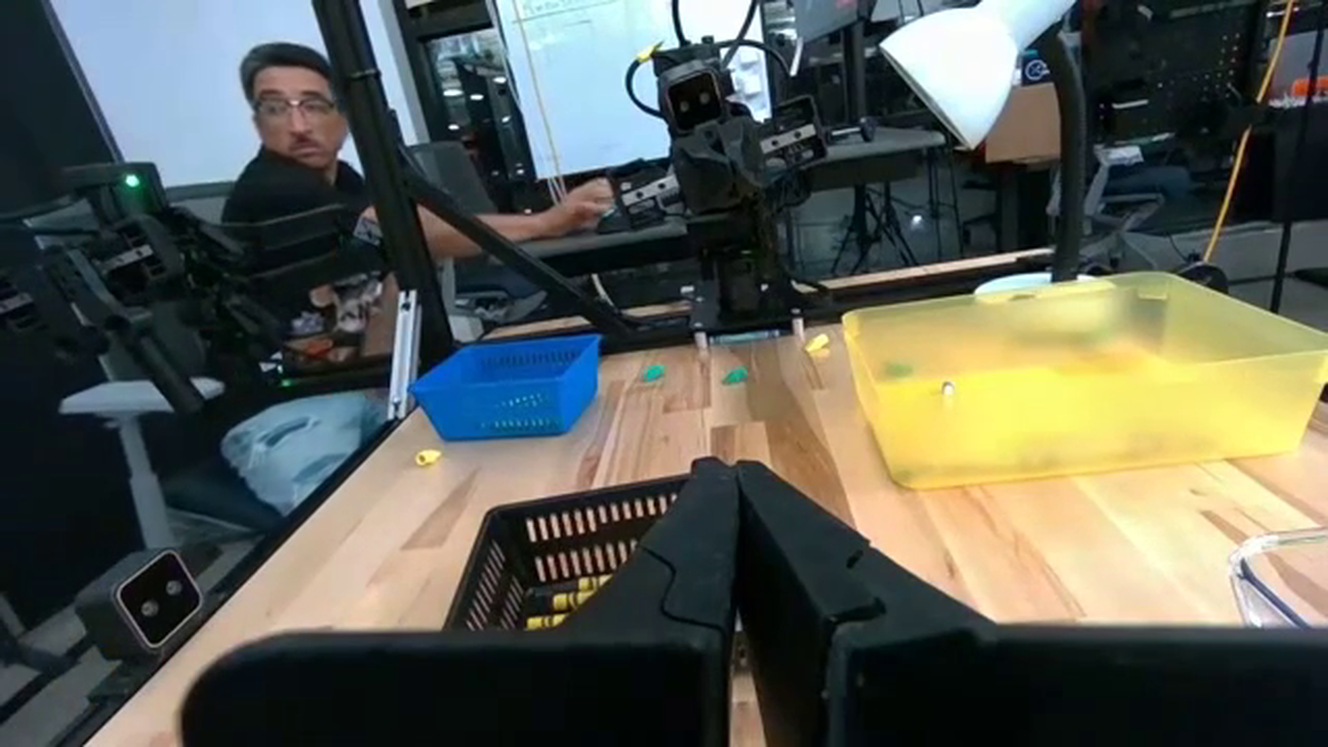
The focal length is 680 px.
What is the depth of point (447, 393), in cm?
58.2
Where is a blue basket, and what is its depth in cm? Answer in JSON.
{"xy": [509, 391], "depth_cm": 57.2}
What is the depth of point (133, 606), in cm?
37.3
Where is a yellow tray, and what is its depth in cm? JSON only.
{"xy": [1117, 397], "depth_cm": 38.4}
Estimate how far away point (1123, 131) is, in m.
2.045
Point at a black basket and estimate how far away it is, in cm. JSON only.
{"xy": [555, 540], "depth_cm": 37.8}
